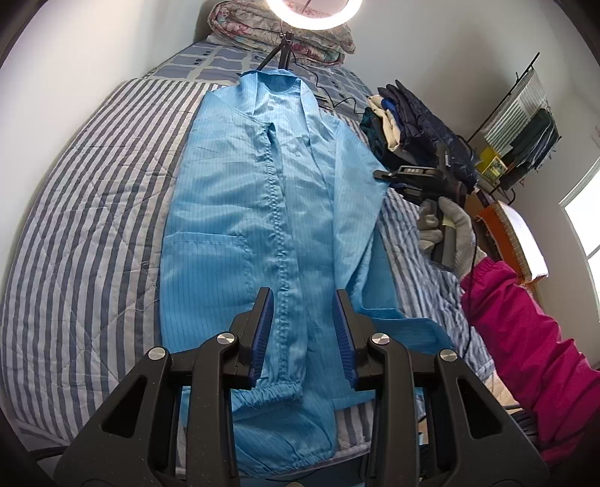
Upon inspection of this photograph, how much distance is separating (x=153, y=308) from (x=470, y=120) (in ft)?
9.154

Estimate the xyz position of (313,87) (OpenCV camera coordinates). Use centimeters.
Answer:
(5.1, -59.0, 77.9)

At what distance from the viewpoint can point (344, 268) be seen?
0.296m

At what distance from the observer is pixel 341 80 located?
1.044 meters

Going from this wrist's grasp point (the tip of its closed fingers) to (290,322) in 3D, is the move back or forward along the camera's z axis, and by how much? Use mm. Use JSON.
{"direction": "forward", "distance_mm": 103}

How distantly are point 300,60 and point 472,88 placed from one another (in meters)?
1.774

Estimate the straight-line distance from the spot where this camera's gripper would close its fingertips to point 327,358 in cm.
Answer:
14.4

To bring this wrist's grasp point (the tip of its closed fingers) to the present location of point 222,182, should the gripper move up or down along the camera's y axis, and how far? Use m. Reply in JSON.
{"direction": "up", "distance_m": 0.111}

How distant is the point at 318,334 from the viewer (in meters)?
0.241

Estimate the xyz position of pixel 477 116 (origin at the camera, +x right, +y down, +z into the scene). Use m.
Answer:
(1.873, -1.262, 1.652)

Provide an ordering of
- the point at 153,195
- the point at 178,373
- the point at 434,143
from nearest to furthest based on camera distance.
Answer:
1. the point at 178,373
2. the point at 153,195
3. the point at 434,143

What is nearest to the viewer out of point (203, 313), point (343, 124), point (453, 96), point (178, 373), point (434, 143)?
point (178, 373)

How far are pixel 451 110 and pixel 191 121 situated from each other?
2.364 meters

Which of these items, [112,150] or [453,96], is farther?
[453,96]

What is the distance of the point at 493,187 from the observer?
78.90 inches

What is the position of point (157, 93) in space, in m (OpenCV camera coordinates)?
(-0.338, -0.338, 0.389)

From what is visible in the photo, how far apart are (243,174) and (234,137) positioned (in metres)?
0.096

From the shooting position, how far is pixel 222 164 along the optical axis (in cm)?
32.9

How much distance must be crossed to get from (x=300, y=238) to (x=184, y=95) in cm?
43.9

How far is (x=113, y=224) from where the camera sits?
0.218 m

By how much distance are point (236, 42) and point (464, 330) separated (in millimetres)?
1394

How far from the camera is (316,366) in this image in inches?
8.71

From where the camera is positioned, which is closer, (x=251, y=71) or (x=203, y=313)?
(x=203, y=313)

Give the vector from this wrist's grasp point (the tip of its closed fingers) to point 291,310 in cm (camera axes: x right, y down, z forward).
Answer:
(-0.9, 4.6, 11.1)

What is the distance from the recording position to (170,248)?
8.87 inches

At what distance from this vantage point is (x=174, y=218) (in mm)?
246

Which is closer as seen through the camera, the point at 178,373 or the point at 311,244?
the point at 178,373
